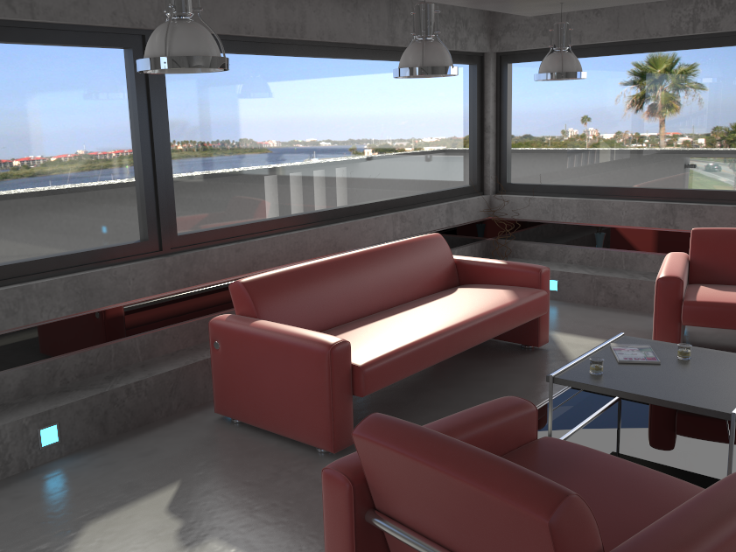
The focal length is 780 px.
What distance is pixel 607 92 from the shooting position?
7.65 m

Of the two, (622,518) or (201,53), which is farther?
(201,53)

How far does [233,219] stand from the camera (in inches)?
230

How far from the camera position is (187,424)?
4.84 m

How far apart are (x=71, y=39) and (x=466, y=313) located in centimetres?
305

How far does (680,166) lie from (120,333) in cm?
528

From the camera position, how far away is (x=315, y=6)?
607 cm

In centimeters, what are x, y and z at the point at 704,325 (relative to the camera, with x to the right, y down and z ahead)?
(235, 35, 550)

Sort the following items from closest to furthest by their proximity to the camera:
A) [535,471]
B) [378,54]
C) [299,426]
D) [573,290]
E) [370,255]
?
[535,471] → [299,426] → [370,255] → [378,54] → [573,290]

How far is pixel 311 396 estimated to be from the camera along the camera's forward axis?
429 centimetres

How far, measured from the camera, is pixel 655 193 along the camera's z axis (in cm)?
748

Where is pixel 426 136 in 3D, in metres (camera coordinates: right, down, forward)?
(0.58, -1.38, 7.67)

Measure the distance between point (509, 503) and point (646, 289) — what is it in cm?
553

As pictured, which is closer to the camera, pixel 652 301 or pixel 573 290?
pixel 652 301

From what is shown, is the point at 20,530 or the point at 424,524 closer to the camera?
the point at 424,524

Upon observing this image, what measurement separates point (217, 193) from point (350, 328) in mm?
1507

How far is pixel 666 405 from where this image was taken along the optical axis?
3.93 m

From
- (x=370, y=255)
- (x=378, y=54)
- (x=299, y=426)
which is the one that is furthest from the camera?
(x=378, y=54)

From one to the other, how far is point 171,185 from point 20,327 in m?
1.42

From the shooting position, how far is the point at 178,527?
362 cm

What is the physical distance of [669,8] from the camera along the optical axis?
6982mm

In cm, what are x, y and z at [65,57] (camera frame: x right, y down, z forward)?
(-184, -133, 465)

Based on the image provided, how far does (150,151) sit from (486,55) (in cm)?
433
